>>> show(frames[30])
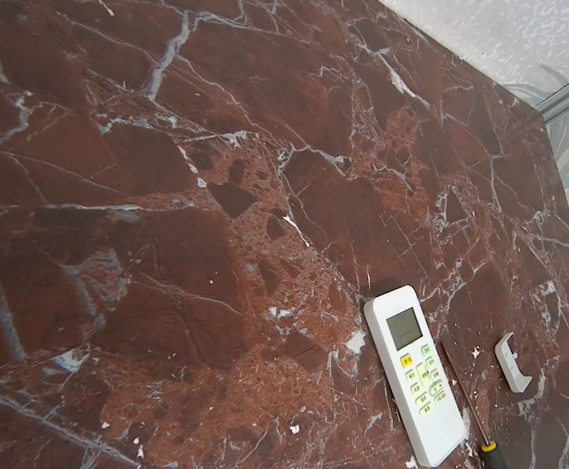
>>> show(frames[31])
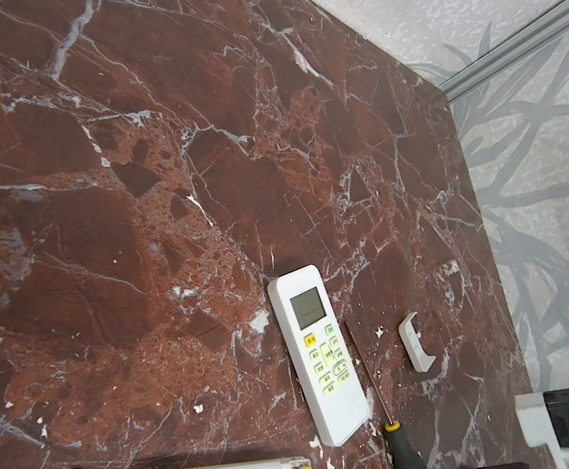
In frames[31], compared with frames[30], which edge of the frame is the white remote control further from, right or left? Right.
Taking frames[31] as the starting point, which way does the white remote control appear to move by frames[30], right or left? Right.
